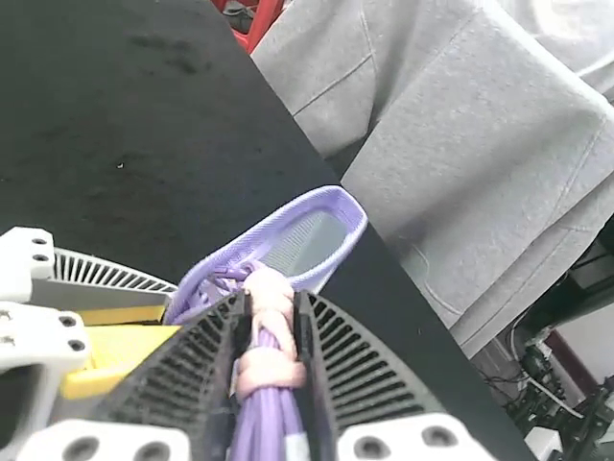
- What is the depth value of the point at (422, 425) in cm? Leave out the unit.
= 7.9
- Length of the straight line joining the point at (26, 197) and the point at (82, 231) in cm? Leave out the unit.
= 5.4
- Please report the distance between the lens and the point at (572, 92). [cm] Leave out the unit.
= 47.1
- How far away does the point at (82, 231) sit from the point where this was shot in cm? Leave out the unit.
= 38.0
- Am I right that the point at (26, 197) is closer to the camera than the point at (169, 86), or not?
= Yes.
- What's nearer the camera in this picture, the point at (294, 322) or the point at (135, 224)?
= point at (294, 322)
